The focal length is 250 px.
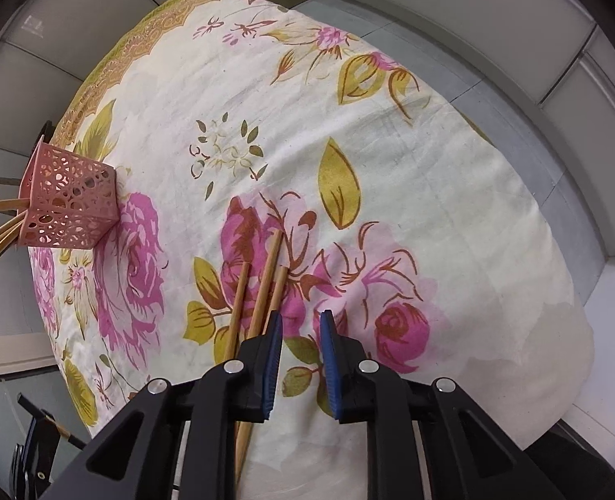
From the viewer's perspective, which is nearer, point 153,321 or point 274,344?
point 274,344

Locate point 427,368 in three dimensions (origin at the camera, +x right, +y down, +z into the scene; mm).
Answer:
(68, 66, 119)

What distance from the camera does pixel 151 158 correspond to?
186 millimetres

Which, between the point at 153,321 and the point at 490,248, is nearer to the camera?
the point at 490,248

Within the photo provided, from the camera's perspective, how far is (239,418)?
6.4cm

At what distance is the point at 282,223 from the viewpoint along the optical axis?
0.486ft

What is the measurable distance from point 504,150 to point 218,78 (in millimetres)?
546

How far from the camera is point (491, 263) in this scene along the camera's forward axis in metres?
0.113

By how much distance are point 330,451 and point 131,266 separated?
0.214 m

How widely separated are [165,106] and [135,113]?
0.188 feet

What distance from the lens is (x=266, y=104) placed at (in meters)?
0.158

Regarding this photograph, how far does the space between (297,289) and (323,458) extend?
12.1 cm

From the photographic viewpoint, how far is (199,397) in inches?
2.35

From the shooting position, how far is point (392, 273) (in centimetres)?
13.0

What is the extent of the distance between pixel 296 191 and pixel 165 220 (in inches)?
4.24

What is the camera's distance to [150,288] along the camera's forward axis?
172 mm

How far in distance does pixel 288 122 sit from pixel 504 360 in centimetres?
20.3

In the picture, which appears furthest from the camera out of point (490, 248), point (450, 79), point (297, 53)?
point (450, 79)

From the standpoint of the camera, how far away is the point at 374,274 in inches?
5.18

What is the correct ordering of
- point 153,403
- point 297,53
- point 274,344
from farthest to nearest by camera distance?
point 297,53 → point 274,344 → point 153,403

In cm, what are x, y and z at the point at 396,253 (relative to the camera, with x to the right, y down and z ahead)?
(4.8, 0.2, 13.0)

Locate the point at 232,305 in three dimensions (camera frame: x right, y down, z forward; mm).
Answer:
(-47, 35, 152)

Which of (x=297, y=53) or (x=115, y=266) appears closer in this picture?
(x=297, y=53)
